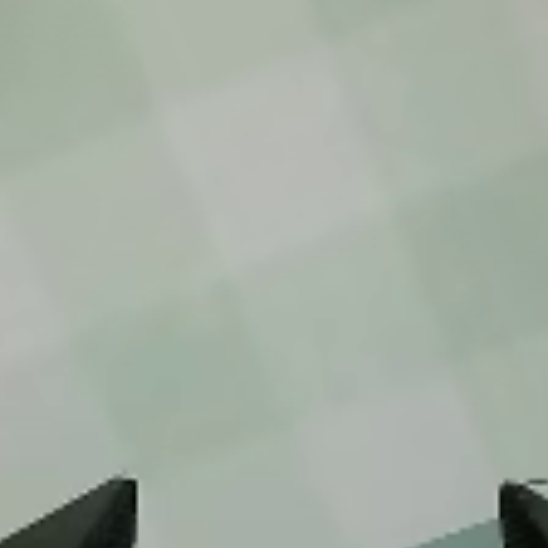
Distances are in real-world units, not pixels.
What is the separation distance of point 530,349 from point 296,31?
0.09 metres

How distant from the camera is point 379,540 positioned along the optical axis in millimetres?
277

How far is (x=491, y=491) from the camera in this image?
0.27 metres

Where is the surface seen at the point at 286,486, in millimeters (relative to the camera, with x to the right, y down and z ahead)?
(3, 50, 275)

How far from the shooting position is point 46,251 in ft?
0.87

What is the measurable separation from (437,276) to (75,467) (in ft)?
0.31

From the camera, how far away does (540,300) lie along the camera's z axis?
262mm

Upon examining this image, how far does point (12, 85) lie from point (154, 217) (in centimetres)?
4.1

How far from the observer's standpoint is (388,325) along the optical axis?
26.5 centimetres

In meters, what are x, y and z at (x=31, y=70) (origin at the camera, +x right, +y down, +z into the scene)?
(-0.051, -0.043, 0.257)

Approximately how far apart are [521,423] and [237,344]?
68 mm

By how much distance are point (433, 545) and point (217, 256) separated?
0.282ft

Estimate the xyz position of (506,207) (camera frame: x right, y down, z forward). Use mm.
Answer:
(51, -15, 258)

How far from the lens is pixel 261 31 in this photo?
0.25 m

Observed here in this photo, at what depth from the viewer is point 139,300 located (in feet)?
0.88

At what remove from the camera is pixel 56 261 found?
266 millimetres

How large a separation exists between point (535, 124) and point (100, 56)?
0.09 metres

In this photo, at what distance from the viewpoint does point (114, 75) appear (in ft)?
0.84
